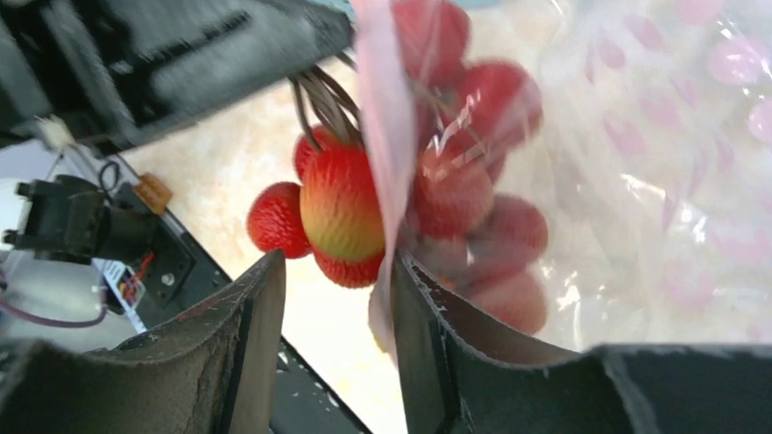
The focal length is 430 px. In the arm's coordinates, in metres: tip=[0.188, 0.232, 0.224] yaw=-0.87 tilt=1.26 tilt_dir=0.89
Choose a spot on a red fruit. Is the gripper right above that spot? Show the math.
Red fruit: pixel (431, 22)
Going straight down, the gripper lands at: (337, 257)
Offset right in the picture: about 0.041 m
Offset up in the picture: about 0.077 m
Picture right, in the arm's axes = (cos(yaw), sin(yaw)) = (cos(-0.87), sin(-0.87)) = (0.645, -0.764)
Picture up, in the arm's axes = (-sin(yaw), cos(yaw)) = (0.764, 0.645)
Move = offset right * picture right + offset up * picture up = 0.041 * (0.645, -0.764) + 0.077 * (0.764, 0.645) = (0.085, 0.018) m
New position = tip + move = (0.188, 0.232) + (0.085, 0.018) = (0.273, 0.250) m
Distance to move = sqrt(0.085^2 + 0.018^2) = 0.087 m
Lined up (within 0.02 m)? 0.087 >= 0.02, so no
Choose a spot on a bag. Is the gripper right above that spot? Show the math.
Bag: pixel (567, 114)
Going straight down, the gripper lands at: (337, 257)
Offset right in the picture: about 0.078 m
Offset up in the picture: about 0.138 m
Picture right, in the arm's axes = (cos(yaw), sin(yaw)) = (cos(-0.87), sin(-0.87)) = (0.645, -0.764)
Picture up, in the arm's axes = (-sin(yaw), cos(yaw)) = (0.764, 0.645)
Move = offset right * picture right + offset up * picture up = 0.078 * (0.645, -0.764) + 0.138 * (0.764, 0.645) = (0.156, 0.029) m
New position = tip + move = (0.188, 0.232) + (0.156, 0.029) = (0.344, 0.261) m
Distance to move = sqrt(0.156^2 + 0.029^2) = 0.159 m
Lined up (within 0.02 m)? 0.159 >= 0.02, so no
